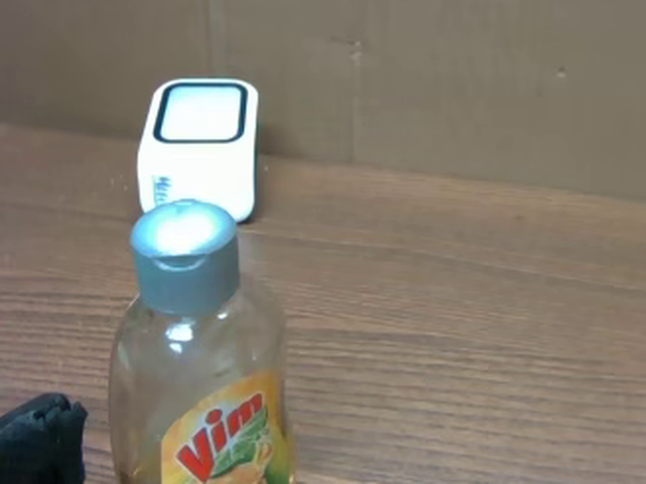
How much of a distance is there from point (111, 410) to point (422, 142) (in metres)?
0.450

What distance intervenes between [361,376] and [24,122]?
1.848 ft

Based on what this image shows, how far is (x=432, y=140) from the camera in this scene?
615 millimetres

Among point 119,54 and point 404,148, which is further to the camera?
point 119,54

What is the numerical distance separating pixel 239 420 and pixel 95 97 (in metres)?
0.582

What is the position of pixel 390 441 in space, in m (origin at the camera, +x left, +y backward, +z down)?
(-0.037, -0.337, 0.103)

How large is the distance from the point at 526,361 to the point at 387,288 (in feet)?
0.377

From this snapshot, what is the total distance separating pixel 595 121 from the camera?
554 mm

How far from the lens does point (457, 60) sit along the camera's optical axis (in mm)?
571

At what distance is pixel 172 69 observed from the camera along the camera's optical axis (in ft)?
2.208

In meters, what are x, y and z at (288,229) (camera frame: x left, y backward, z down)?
(0.026, -0.537, -0.011)

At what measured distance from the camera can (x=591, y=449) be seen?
0.324m

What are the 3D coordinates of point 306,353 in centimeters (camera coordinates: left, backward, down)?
(0.8, -40.1, 6.7)

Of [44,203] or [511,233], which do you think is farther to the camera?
[44,203]

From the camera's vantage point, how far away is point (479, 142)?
60.0 centimetres

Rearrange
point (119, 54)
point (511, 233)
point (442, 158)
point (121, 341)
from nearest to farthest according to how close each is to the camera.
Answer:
1. point (121, 341)
2. point (511, 233)
3. point (442, 158)
4. point (119, 54)

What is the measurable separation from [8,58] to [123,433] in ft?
2.071

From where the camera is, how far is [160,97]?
1.870 feet

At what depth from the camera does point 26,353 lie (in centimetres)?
40.9

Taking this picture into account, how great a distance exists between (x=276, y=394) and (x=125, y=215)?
1.193ft

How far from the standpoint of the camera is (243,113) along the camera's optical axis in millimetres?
557

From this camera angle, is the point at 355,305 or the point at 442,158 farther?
the point at 442,158

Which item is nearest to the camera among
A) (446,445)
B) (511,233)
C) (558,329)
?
(446,445)
